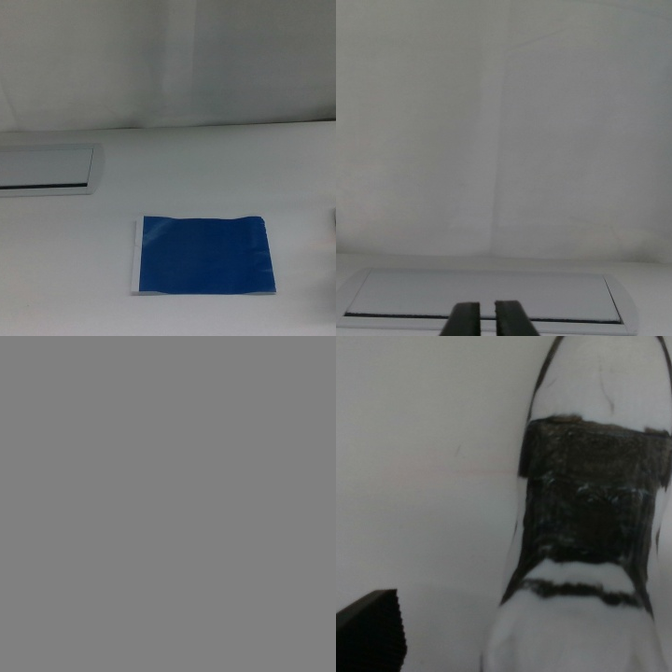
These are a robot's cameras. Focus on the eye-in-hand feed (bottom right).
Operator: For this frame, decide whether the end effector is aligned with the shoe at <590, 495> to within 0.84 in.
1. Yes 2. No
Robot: 2. No
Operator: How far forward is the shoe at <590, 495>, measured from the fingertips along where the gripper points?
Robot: 0.006 m
